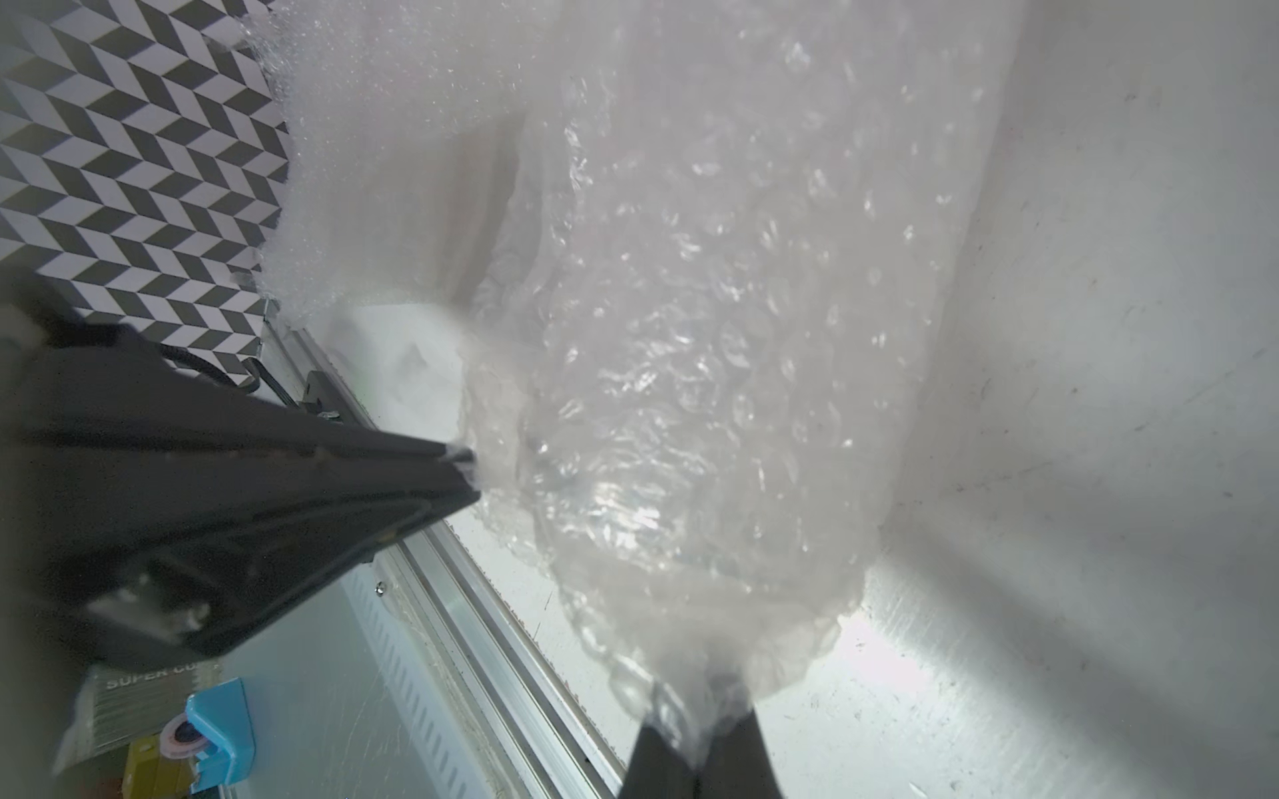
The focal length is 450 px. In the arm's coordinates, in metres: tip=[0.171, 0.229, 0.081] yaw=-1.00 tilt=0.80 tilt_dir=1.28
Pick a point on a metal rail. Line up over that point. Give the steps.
Metal rail: pixel (443, 623)
Where the gripper would land: (773, 593)
Error right in the image ≈ -0.214 m
Error up in the image ≈ -0.052 m
Image right, in the arm's axes = (cos(yaw), sin(yaw)) = (cos(-1.00), sin(-1.00)) = (0.540, -0.841)
Image up, in the arm's axes = (-sin(yaw), cos(yaw)) = (0.841, 0.540)
Move = error right × image right + error up × image up = -0.214 × (0.540, -0.841) + (-0.052) × (0.841, 0.540) = (-0.159, 0.152) m
Target = tip + move = (0.171, 0.229) + (-0.159, 0.152) = (0.012, 0.381) m
Length of the move = √((-0.159)² + 0.152²) = 0.220 m
Lined up already (within 0.02 m)? 0.220 ≥ 0.02, so no
